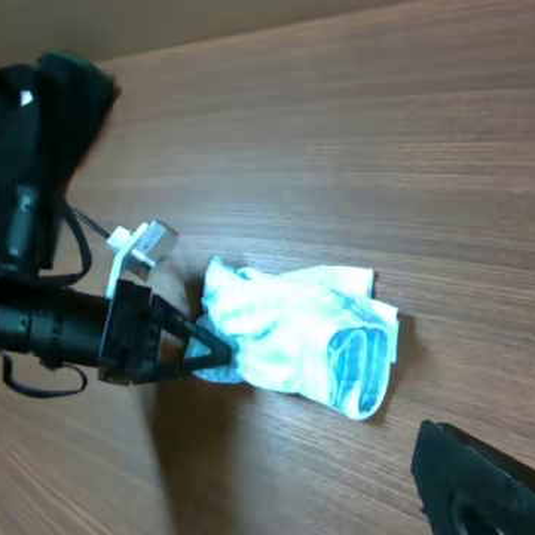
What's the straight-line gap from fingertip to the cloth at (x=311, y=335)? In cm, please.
About 23.7 centimetres.
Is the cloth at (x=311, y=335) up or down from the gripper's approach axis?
Down.
